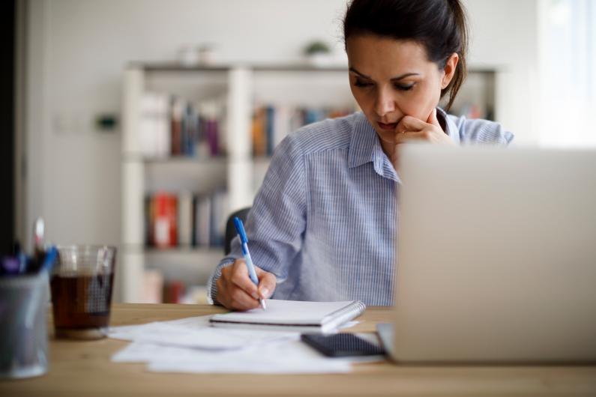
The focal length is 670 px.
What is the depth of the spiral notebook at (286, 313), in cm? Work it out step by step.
Edge pixels: (212, 315), (356, 317)
True span parallel to the image plane: about 22.4 cm
Span in pixels = sqrt((356 - 212)^2 + (317 - 315)^2) = 144 px
Depth = focal length * true span / span in pixels = 670 * 22.4 / 144 = 104.2 cm
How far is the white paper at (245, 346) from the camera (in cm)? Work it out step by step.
Edge pixels: (112, 357), (352, 361)
True span parallel to the image plane: about 30.1 cm
Span in pixels = sqrt((352 - 112)^2 + (361 - 357)^2) = 240 px
Depth = focal length * true span / span in pixels = 670 * 30.1 / 240 = 84.0 cm
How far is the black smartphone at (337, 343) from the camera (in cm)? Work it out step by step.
Edge pixels: (301, 335), (385, 354)
True span parallel to the image plane: about 11.0 cm
Span in pixels = sqrt((385 - 301)^2 + (354 - 335)^2) = 86 px
Depth = focal length * true span / span in pixels = 670 * 11.0 / 86 = 85.7 cm
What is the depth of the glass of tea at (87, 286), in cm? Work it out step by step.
Edge pixels: (86, 245), (78, 339)
True span parallel to the image plane: about 12.9 cm
Span in pixels = sqrt((86 - 78)^2 + (339 - 245)^2) = 94 px
Depth = focal length * true span / span in pixels = 670 * 12.9 / 94 = 91.9 cm
